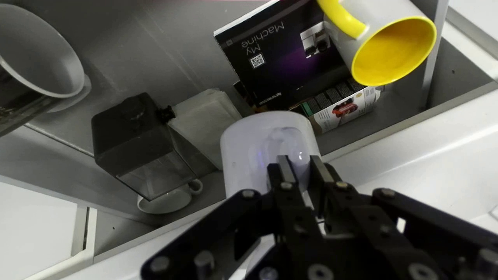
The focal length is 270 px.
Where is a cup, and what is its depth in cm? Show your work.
Position in the image: (173, 200)
Edge pixels: (138, 208), (202, 190)
Size in the image = √((202 − 138)² + (208 − 190)²) = 66 px
True size ≈ 12.0 cm
Depth = focal length × true size ÷ size in the image = 270 × 12.0 ÷ 66 = 49.1 cm
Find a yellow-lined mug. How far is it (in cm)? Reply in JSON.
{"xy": [403, 35], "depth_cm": 28.9}
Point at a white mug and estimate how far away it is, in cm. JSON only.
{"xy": [270, 134], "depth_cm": 18.2}
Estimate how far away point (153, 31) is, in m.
0.29
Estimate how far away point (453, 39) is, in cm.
32.3
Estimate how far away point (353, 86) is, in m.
0.42
